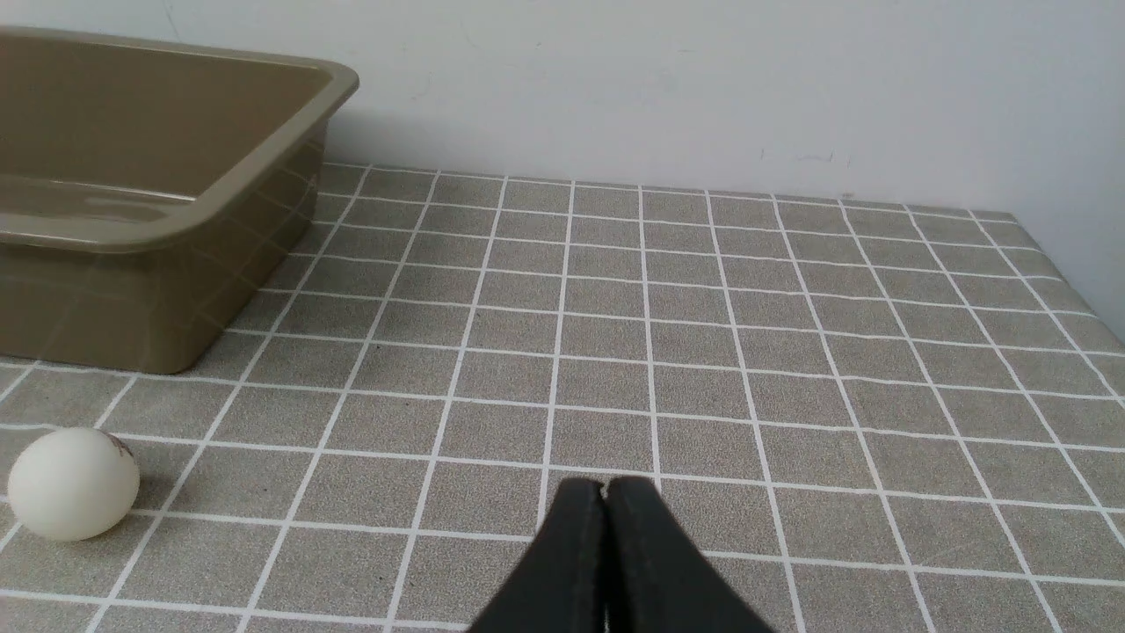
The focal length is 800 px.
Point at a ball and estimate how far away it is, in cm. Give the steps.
Position in the image: (76, 476)
Opposite edges: (73, 428), (73, 540)
Span in pixels = 540 − 428 = 112 px
Actual span ≈ 4.0 cm
Distance from the camera = focal length × actual span ÷ span in pixels = 800 × 4.0 ÷ 112 = 28.6 cm
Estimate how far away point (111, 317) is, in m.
0.346
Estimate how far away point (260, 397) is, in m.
0.370
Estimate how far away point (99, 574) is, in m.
0.289
